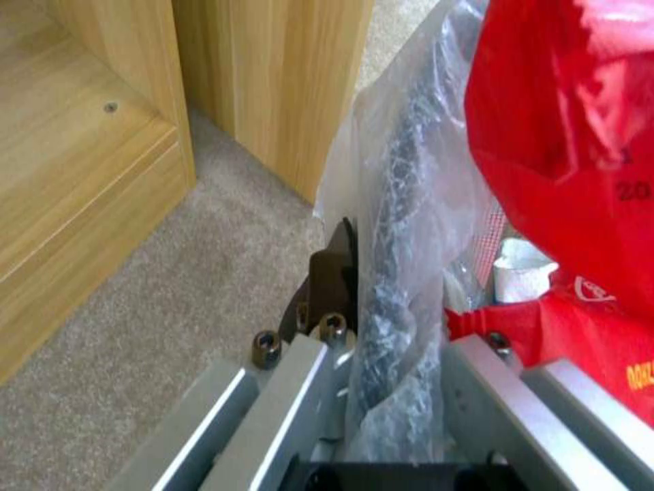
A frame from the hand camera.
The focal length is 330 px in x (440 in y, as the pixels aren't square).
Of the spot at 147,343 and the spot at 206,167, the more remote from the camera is the spot at 206,167.
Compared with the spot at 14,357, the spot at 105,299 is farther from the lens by 0.06 m.
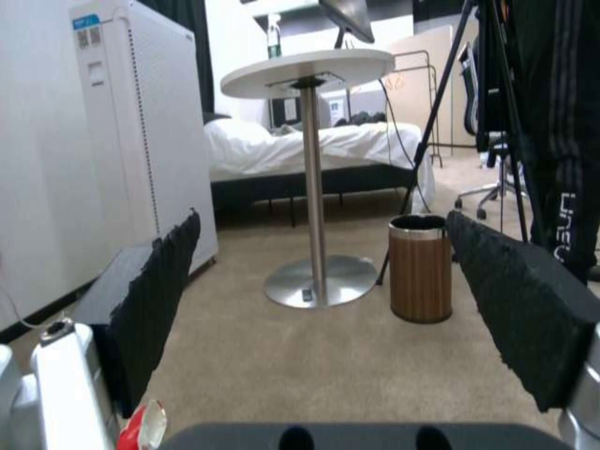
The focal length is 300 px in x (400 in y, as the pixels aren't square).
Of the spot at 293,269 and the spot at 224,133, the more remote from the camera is the spot at 224,133.
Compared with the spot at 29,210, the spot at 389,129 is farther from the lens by 0.86 m.
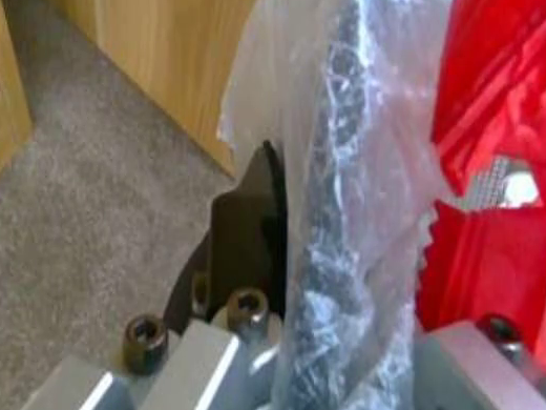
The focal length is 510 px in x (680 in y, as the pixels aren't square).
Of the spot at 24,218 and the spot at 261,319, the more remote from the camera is the spot at 24,218.
